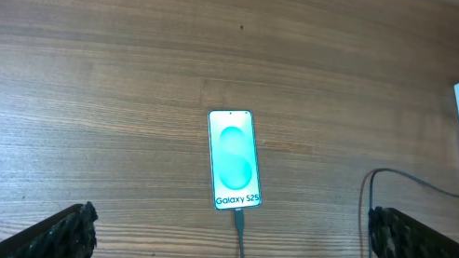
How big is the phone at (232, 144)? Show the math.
Real size ≈ 14.5 cm
Endpoints: (230, 110), (237, 207)
Apparent size = √((237 − 230)² + (207 − 110)²) = 97 px
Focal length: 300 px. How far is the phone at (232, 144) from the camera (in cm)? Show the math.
Distance = focal length × real size / apparent size = 300 × 14.5 / 97 = 44.8 cm
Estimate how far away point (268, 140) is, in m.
0.479
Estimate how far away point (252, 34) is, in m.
0.527
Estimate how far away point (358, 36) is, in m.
0.594
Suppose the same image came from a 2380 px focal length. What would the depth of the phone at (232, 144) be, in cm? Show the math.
Distance = focal length × real size / apparent size = 2380 × 14.5 / 97 = 355.8 cm
